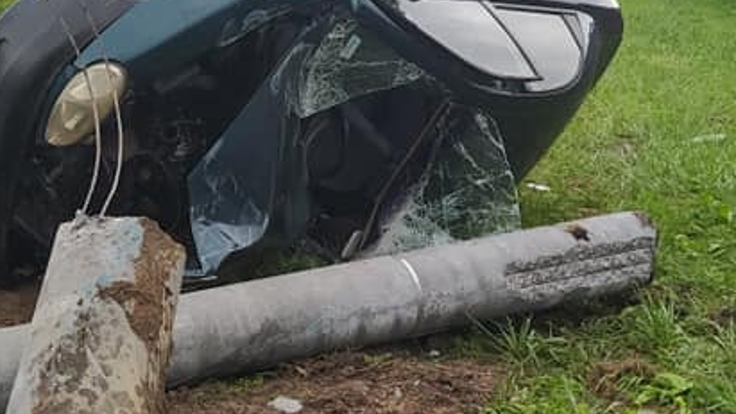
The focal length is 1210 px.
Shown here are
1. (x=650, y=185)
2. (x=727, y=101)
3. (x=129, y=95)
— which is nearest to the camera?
(x=129, y=95)

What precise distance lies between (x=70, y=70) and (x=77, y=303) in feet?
6.40

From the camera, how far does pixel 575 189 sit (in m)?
6.70

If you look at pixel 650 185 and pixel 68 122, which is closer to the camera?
pixel 68 122

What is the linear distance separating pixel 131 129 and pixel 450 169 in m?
1.24

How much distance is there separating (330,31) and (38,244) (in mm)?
1483

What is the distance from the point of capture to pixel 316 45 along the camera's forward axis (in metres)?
4.36

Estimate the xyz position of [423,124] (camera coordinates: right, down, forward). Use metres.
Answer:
(0.21, -0.32, 4.71)

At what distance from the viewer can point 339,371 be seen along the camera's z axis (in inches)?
155

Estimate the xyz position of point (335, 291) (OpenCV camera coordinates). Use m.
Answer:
(-0.11, 0.27, 3.96)

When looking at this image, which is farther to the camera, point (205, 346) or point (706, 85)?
point (706, 85)

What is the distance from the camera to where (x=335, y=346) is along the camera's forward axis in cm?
398

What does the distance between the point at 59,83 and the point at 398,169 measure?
132 centimetres

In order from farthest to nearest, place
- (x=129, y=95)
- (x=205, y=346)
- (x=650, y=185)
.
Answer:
(x=650, y=185) > (x=129, y=95) > (x=205, y=346)

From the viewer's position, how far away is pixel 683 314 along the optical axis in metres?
4.53

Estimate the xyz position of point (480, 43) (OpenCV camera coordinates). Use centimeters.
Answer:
(44, -64, 471)

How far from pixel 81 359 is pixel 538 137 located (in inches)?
115

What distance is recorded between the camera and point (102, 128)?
174 inches

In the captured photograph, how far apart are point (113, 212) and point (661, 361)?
2.03 metres

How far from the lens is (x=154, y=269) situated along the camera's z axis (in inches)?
111

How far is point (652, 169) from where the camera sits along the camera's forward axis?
7.00 meters

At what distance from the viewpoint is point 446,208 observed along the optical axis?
470 cm

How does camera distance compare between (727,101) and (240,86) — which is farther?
(727,101)
